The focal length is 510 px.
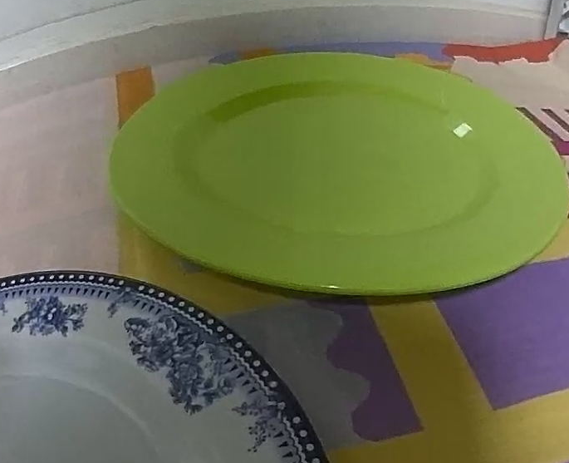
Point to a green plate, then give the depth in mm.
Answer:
(343, 174), 243 mm

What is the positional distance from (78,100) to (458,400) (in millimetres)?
296

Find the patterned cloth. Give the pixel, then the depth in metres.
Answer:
(517, 349), 0.166 metres

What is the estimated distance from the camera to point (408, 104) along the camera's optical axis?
29.3cm

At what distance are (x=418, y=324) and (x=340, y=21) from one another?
0.273m

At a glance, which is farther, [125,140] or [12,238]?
[125,140]

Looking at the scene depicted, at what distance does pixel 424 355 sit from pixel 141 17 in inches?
11.83

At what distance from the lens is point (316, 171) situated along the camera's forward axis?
0.245 m

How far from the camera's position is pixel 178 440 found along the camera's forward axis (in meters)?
0.129

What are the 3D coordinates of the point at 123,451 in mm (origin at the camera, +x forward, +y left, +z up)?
(131, 46, -61)

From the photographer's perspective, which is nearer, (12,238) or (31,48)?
(12,238)

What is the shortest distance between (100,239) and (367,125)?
15.2 centimetres

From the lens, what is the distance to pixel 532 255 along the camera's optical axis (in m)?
0.180

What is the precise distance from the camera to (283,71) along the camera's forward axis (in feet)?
1.029

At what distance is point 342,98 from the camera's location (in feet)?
0.988

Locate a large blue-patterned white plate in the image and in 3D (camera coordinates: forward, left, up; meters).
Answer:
(2, 440), at (0.136, 0.091, -0.061)

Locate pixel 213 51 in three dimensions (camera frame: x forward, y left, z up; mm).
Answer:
(352, 49, 132)

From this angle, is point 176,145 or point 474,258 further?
point 176,145

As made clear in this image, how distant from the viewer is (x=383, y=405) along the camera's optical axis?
15.0 cm

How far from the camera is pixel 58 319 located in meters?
0.162
